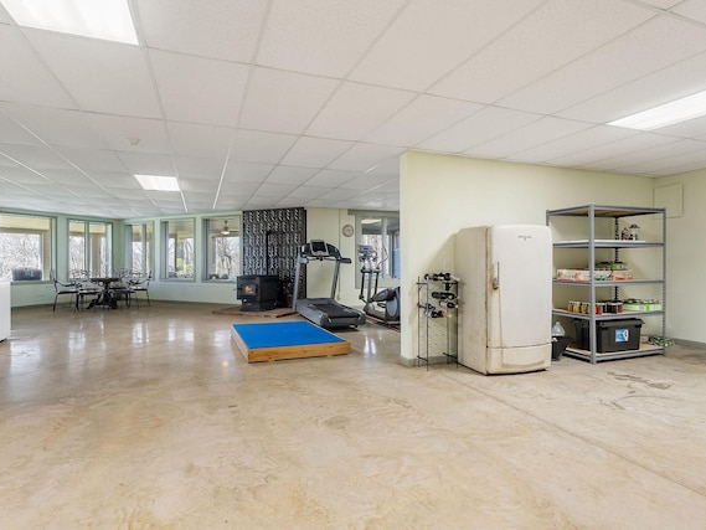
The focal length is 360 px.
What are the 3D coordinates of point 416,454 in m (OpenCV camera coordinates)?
(0.40, 1.23, 2.38)

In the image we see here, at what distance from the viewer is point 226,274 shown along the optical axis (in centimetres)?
1020

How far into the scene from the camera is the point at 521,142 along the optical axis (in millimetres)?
4090

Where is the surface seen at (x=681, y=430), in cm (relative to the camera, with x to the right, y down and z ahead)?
(242, 122, 280)

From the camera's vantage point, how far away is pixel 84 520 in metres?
1.70

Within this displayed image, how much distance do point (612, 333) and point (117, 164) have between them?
686 centimetres

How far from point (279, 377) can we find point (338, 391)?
76 centimetres

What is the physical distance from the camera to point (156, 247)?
34.2 feet

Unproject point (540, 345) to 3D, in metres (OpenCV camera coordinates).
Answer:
(2.12, 0.92, 4.24)

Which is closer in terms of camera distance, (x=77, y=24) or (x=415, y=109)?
(x=77, y=24)

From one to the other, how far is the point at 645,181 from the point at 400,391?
531 centimetres

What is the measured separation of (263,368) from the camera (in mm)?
4304

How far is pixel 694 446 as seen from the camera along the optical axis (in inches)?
101

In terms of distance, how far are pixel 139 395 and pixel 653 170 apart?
23.4ft

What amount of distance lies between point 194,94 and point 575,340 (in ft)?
18.8

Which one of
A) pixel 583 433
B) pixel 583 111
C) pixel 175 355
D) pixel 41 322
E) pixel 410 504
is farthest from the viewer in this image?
pixel 41 322

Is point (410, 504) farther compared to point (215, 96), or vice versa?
point (215, 96)

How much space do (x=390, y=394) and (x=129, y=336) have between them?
473cm

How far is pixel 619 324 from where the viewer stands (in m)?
4.86

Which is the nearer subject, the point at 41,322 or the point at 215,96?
the point at 215,96

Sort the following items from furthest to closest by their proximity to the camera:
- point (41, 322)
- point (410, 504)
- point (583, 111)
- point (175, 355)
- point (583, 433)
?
point (41, 322)
point (175, 355)
point (583, 111)
point (583, 433)
point (410, 504)

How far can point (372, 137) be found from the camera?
12.7ft

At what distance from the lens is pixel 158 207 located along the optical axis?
8595mm
